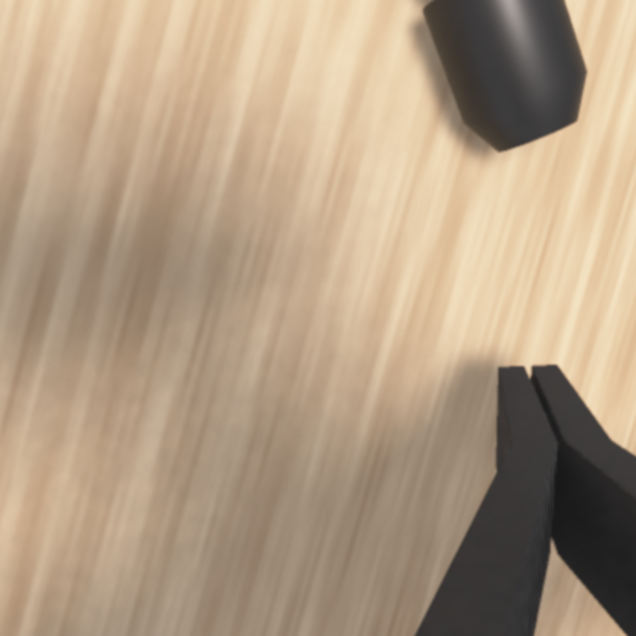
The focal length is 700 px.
### does the gripper's pointing line pass within 5 centimetres of the surface at (554, 232)
True or false?
true

### How far should the hand move laterally to line up with the surface at (398, 369)? Answer in a sentence.
The sideways correction needed to align the end effector with the surface at (398, 369) is 2.2 centimetres to the left.

### What distance along the pointing axis separates the jaws from the plug at (507, 55)? Answer in a sentence.
Moving straight along its axis, the tool tip reaches the level of the plug at (507, 55) after 1.0 centimetres.

### Tell me if the tool tip is pointed at the plug at (507, 55) with no more than 4 centimetres of miss. True or false?
false

### Estimate the distance from the fingertips to the surface at (47, 6). Answer in a sentence.
The gap between the jaw tips and the surface at (47, 6) is about 10.2 centimetres.

